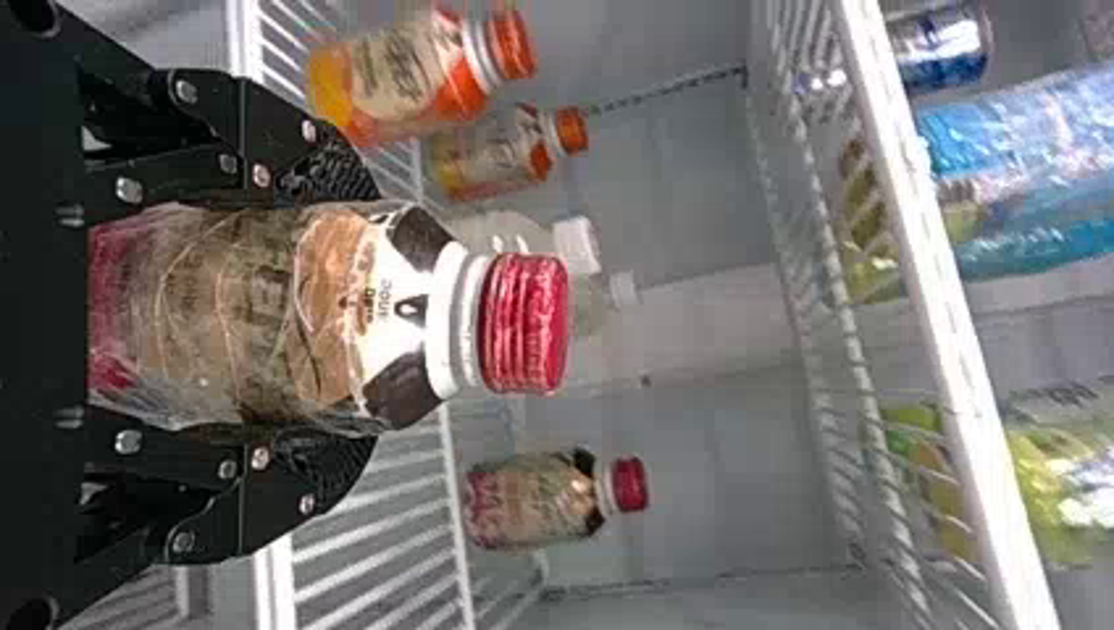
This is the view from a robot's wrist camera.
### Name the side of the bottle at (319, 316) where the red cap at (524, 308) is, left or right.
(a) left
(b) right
b

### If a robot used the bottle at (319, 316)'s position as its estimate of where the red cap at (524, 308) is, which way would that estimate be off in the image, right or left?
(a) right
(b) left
b

